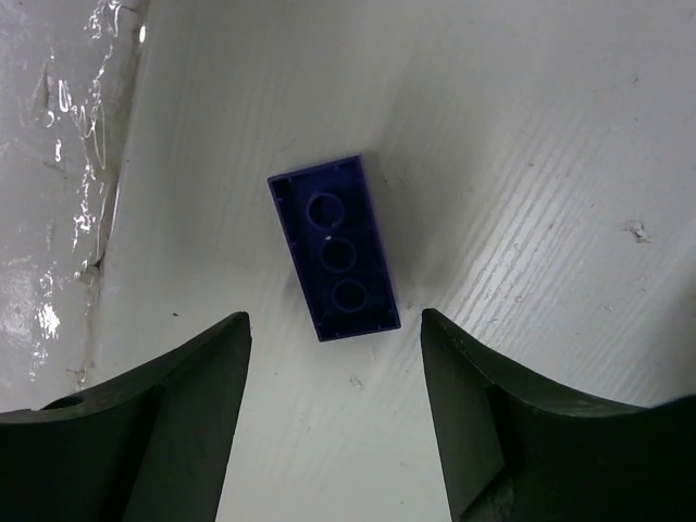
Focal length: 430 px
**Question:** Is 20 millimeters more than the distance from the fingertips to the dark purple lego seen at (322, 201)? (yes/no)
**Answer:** No

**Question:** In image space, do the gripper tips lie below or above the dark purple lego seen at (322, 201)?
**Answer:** Below

